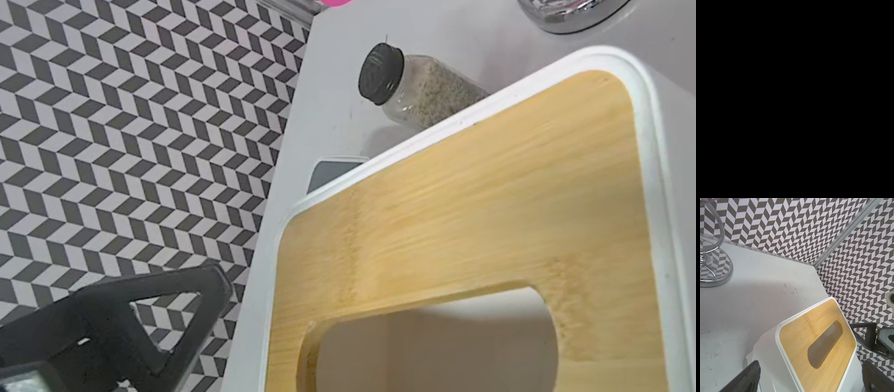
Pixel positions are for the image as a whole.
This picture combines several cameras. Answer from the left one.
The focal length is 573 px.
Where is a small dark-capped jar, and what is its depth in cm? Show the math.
Pixel: (410, 89)
Edges: (397, 122), (436, 59)
Span in pixels = sqrt((436 - 397)**2 + (122 - 59)**2) = 74 px
True span ~ 5.4 cm
Depth = focal length * true span / span in pixels = 573 * 5.4 / 74 = 41.8 cm
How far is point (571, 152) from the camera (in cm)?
12.3
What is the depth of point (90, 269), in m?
0.731
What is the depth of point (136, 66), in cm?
78.0
